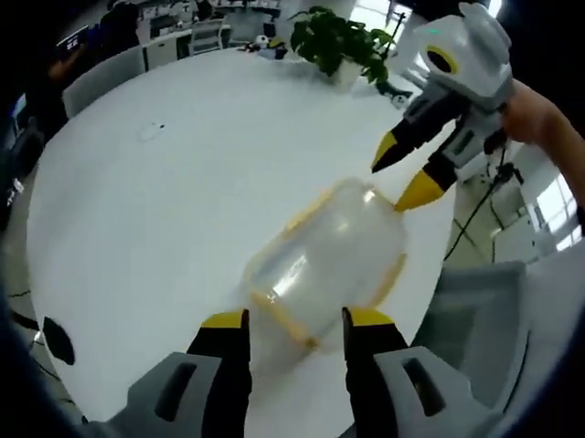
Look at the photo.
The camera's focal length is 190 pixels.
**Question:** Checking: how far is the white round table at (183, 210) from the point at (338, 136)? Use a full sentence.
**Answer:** distance from the white round table at (183, 210) to the point at (338, 136) is roughly 0.328 metres

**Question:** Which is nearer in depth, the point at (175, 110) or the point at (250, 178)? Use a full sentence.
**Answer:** Of the point at (175, 110) and the point at (250, 178), the one in front from the camera's view is the point at (250, 178).

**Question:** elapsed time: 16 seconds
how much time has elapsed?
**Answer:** 16 seconds

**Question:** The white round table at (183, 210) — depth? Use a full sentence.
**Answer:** Looking through the camera, the white round table at (183, 210) is about 0.230 metres away.

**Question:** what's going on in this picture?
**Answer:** a gripper with yellow-tipped fingers is facing a clear plastic container on a white table, with another similar gripper reaching in from the right.

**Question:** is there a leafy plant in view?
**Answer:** yes, there's a green leafy plant near the far edge of the table.

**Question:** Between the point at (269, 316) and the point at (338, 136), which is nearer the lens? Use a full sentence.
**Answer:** Looking at the point at (338, 136) and the point at (269, 316), what sits nearer the lens is the point at (269, 316).

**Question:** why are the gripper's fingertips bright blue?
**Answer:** they aren't blue, the fingertips are yellow.

